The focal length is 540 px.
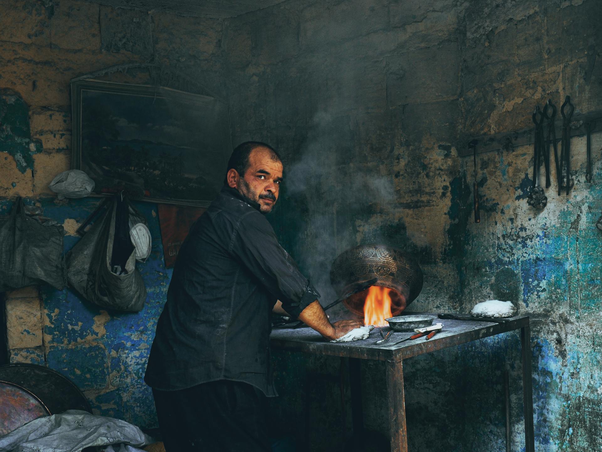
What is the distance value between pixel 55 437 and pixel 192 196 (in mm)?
2246

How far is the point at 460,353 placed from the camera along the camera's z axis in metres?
3.84

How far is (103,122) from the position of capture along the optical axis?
4.41 meters

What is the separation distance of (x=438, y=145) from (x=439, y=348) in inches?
70.7

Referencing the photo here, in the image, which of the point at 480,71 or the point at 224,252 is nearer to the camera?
the point at 224,252

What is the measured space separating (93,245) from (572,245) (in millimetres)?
3410

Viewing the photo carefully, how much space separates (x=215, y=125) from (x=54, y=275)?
1.93m

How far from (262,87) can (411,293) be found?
2.47 m

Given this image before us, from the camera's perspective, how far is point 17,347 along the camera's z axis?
4051 millimetres

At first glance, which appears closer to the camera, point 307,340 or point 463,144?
point 307,340

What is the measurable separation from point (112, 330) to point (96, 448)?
4.03 feet

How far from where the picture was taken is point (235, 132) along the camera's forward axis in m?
5.12

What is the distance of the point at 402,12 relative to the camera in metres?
4.12

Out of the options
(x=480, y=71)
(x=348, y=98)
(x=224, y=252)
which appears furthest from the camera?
(x=348, y=98)

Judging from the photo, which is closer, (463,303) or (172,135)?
(463,303)

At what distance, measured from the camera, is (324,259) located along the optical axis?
4.56 metres

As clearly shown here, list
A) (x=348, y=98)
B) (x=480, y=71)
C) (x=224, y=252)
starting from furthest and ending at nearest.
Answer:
(x=348, y=98) > (x=480, y=71) > (x=224, y=252)

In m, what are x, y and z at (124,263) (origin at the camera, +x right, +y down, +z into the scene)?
(-1.36, 0.29, 4.16)

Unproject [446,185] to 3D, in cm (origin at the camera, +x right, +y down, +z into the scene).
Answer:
(106, -29, 392)

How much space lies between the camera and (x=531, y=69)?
11.4ft

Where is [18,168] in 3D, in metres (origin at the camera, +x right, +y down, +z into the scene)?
(-2.16, -0.44, 4.14)

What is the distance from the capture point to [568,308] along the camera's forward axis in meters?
3.32

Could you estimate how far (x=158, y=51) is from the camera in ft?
15.8
